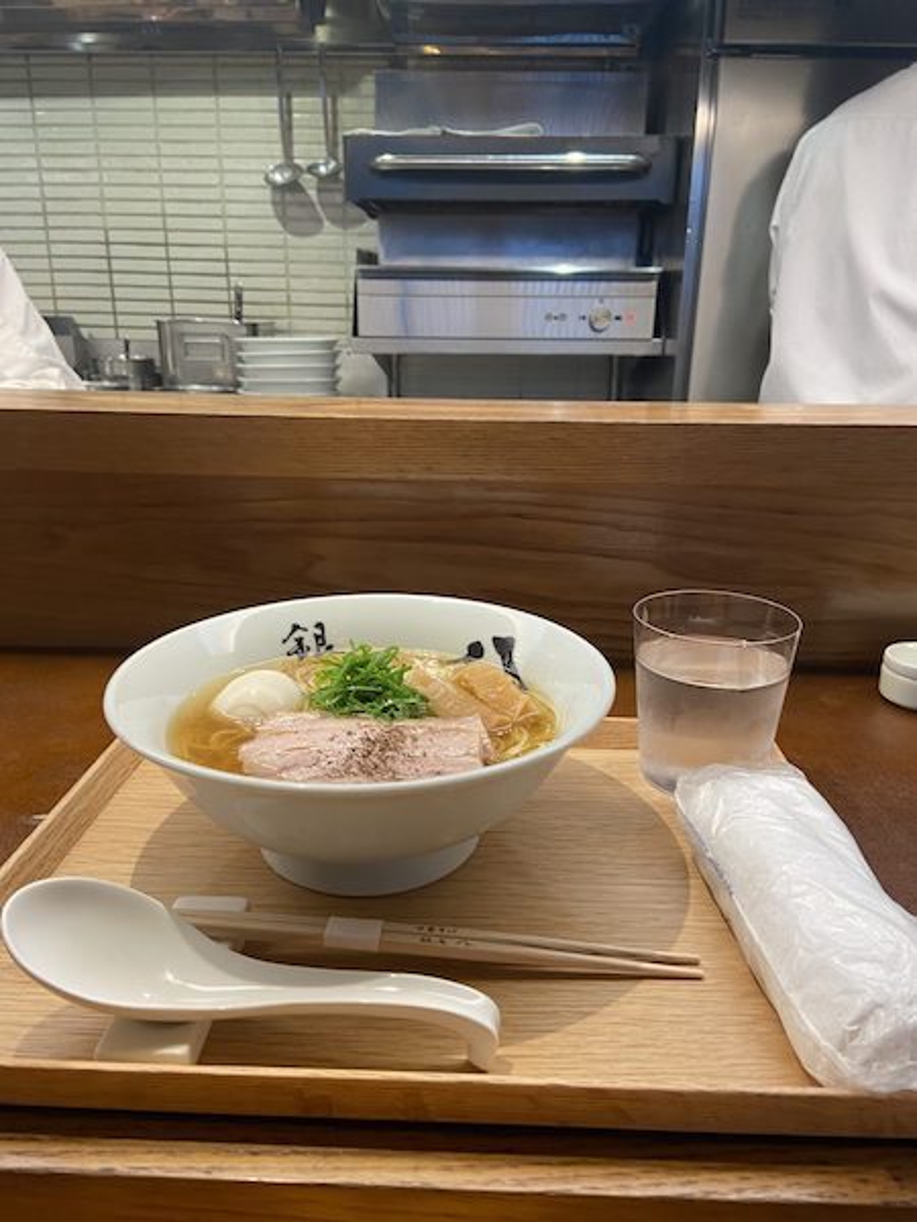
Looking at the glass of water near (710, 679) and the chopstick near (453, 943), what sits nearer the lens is the chopstick.
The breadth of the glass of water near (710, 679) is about 3.1 inches.
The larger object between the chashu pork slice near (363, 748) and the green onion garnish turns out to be the chashu pork slice.
